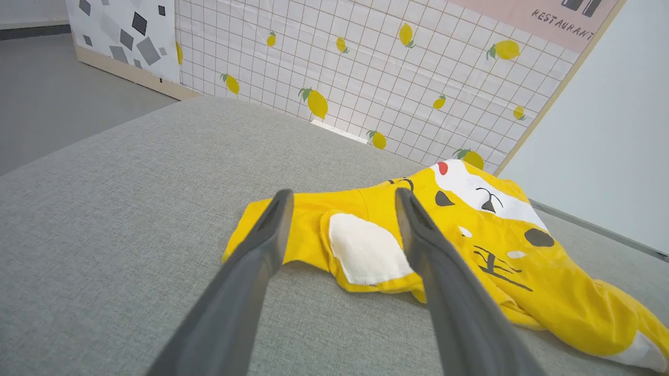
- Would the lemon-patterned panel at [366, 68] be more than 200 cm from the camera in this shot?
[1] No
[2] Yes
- [1] No
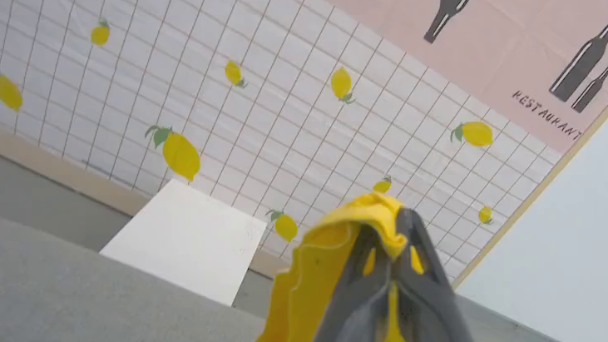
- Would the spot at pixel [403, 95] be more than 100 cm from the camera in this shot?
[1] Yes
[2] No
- [2] No
